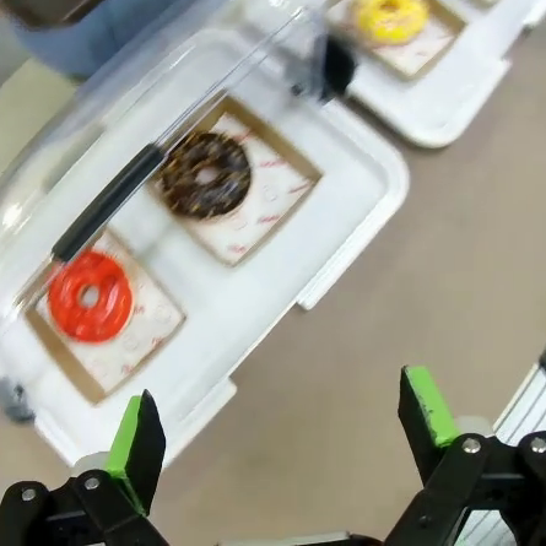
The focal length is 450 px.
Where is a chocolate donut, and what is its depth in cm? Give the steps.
Pixel: (206, 172)
Edge pixels: (160, 176), (250, 176)
Apparent size = 250 - 160 = 90 px
Actual size ≈ 8.9 cm
Depth = focal length · actual size / apparent size = 450 · 8.9 / 90 = 44.5 cm
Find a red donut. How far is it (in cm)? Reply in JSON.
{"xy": [88, 297], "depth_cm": 42.1}
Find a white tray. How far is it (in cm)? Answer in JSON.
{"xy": [231, 306], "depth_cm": 43.3}
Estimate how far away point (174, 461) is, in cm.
41.8
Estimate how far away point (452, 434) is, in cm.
9.4
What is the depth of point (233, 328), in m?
0.428
